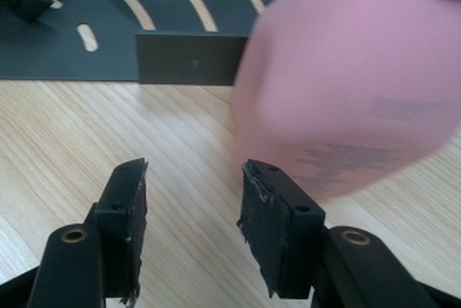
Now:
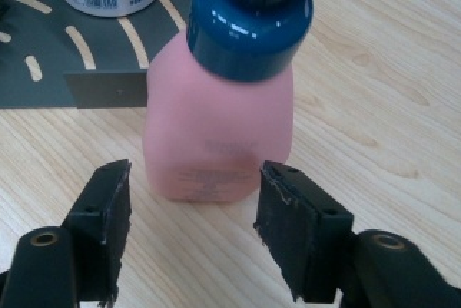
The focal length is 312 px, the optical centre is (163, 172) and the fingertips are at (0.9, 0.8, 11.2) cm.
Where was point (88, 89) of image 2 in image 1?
[159, 56]
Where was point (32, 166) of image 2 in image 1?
[86, 147]
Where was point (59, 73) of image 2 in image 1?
[118, 42]
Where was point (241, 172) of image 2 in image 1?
[391, 151]
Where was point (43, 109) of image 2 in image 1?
[99, 83]
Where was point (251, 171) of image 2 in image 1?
[403, 150]
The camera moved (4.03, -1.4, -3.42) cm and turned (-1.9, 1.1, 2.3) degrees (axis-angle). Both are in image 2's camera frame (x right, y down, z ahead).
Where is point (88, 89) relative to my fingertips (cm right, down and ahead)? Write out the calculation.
Same point in image 1: (159, 56)
Lens distortion: small
Corrected for the turn = (159, 56) rotated by (1.9, -1.1, -2.3) degrees = (148, 44)
Parallax in x = 148 - 88 = 60 px
Pixels from centre = 148 - 163 = -15 px
Depth = (focal length * move right - pixels from centre * move ahead) / parallax = (312 * 4.03 - (-15) * (-3.42)) / 60 = (1257.36 - 51.3) / 60 = 1206.06 / 60 = 20.1 cm
Right of the camera = (x - centre x) * depth / focal length = (88 - 163) * 20.1 / 312 = -4.8 cm
Down from the camera = (y - centre y) * depth / focal length = (89 - 172) * 20.1 / 312 = -5.3 cm
Offset = (right, down, depth) - fingertips = (-4.8, -5.3, 20.1) - (0.9, 0.8, 11.2) = (-5.7, -6.1, 8.9) cm
Would closing now pinch that exact spot? no
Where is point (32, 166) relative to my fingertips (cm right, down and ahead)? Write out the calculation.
Same point in image 1: (86, 147)
Lens distortion: small
Corrected for the turn = (86, 147) rotated by (1.9, -1.1, -2.3) degrees = (78, 140)
Parallax in x = 78 - 32 = 46 px
Pixels from centre = 78 - 163 = -85 px
Depth = (focal length * move right - pixels from centre * move ahead) / parallax = (312 * 4.03 - (-85) * (-3.42)) / 46 = (1257.36 - 290.7) / 46 = 966.66 / 46 = 21.0 cm
Right of the camera = (x - centre x) * depth / focal length = (32 - 163) * 21.0 / 312 = -8.8 cm
Down from the camera = (y - centre y) * depth / focal length = (166 - 172) * 21.0 / 312 = -0.4 cm
Offset = (right, down, depth) - fingertips = (-8.8, -0.4, 21.0) - (0.9, 0.8, 11.2) = (-9.7, -1.2, 9.8) cm
Would closing now pinch that exact spot? no
